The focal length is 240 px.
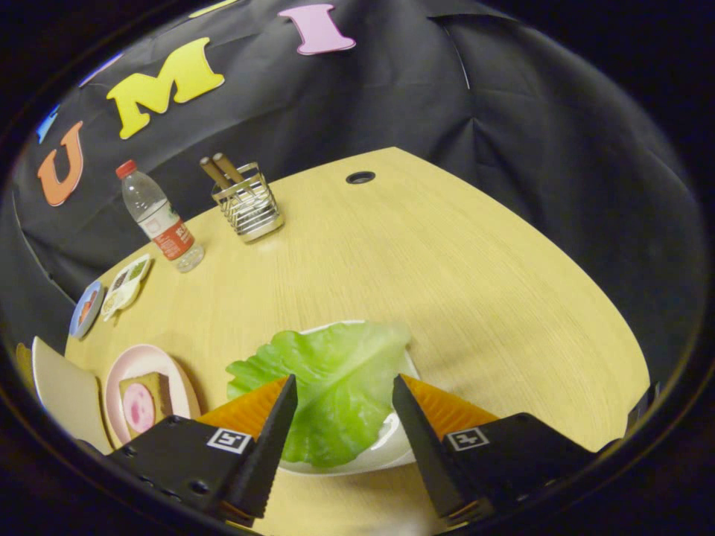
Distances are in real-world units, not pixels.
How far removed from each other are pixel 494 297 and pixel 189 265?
1.378ft

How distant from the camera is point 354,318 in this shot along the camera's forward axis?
0.208 meters

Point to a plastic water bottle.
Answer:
(159, 219)

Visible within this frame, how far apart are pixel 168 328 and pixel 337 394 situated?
0.263 m

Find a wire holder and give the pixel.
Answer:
(249, 205)

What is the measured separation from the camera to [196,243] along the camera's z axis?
1.091ft

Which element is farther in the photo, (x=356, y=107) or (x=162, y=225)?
(x=356, y=107)

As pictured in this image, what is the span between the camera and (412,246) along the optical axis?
26.0cm

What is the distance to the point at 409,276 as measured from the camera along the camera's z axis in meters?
0.230

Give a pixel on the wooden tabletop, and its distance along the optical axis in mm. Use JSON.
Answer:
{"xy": [487, 275], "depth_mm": 206}

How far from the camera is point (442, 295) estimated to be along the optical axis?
0.204 meters

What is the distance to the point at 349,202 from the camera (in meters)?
0.358

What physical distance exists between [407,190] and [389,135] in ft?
1.498

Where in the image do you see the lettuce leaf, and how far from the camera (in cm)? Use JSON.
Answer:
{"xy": [331, 383], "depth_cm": 14.8}

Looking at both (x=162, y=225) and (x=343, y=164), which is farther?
(x=343, y=164)

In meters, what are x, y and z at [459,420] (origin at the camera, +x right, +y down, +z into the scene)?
(0.045, 0.075, 0.075)

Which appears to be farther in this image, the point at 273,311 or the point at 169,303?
the point at 169,303

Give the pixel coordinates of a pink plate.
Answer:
(129, 368)

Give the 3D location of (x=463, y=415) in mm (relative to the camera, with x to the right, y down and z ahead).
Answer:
(49, 75, 80)

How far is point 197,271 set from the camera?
0.319 m

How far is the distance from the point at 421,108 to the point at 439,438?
86.9 centimetres

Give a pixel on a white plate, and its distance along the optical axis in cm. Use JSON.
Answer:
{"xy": [390, 447], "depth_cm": 11.1}

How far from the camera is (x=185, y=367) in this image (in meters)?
0.193
